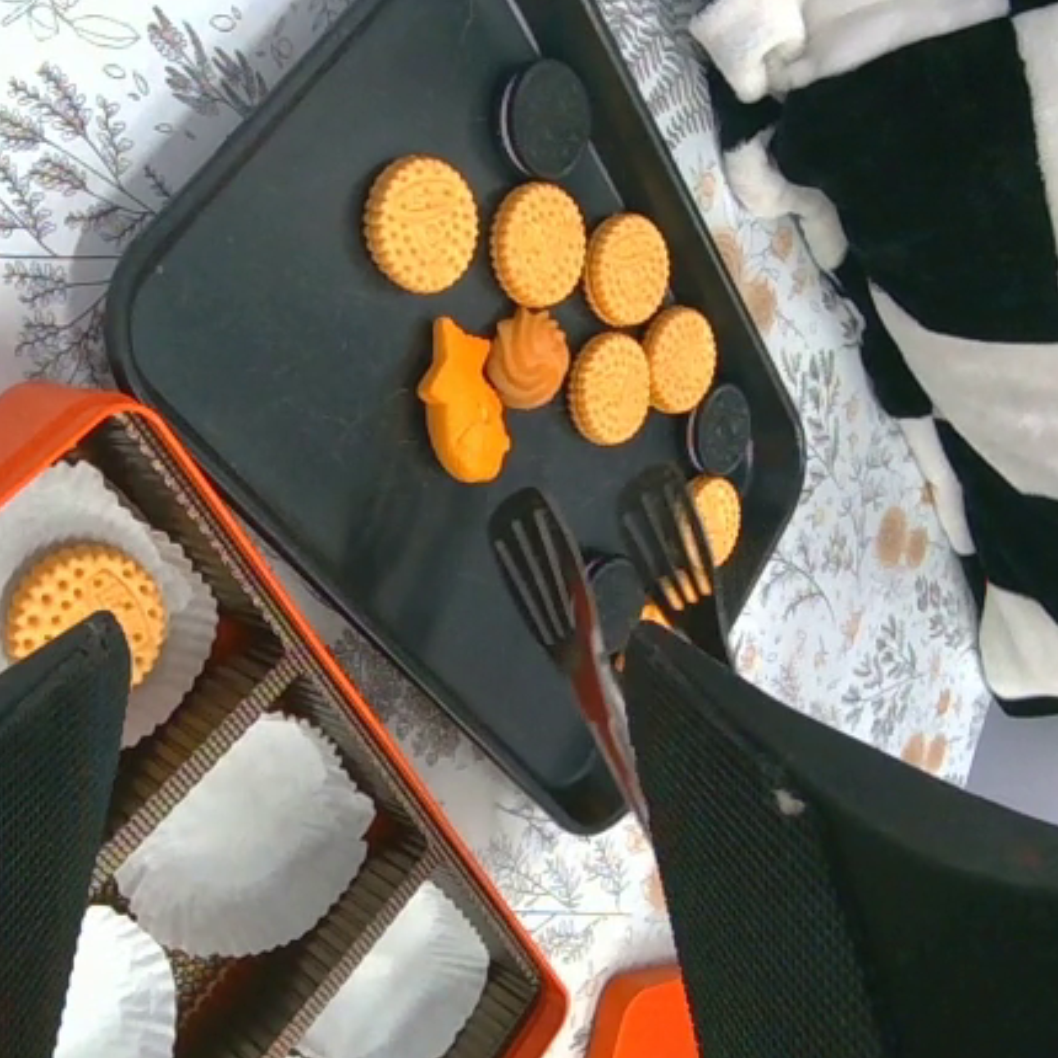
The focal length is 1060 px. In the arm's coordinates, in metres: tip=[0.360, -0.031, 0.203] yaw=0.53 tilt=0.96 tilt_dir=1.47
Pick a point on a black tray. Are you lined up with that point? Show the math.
Black tray: pixel (281, 365)
Where the gripper would land if it went straight down: (13, 512)
Gap right in the picture: about 0.116 m
Gap up in the picture: about 0.033 m
Picture right, in the arm's axes = (cos(yaw), sin(yaw)) = (cos(0.53), sin(0.53)) = (0.863, 0.506)
Picture up, in the arm's axes = (-sin(yaw), cos(yaw)) = (-0.506, 0.863)
Move = gap right * picture right + gap up * picture up = 0.116 * (0.863, 0.506) + 0.033 * (-0.506, 0.863) = (0.083, 0.087) m
Goal = tip + move = (0.360, -0.031) + (0.083, 0.087) = (0.443, 0.056) m
Distance to move = sqrt(0.083^2 + 0.087^2) = 0.120 m
Lined up (within 0.02 m)? 0.120 >= 0.02, so no
